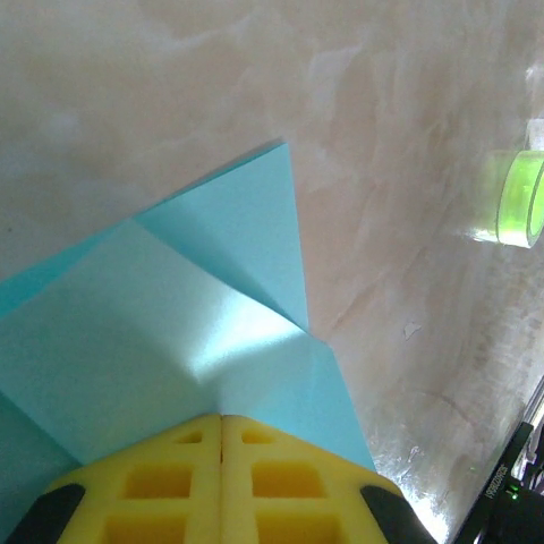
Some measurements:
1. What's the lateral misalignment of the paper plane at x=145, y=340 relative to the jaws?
left by 1.3 centimeters
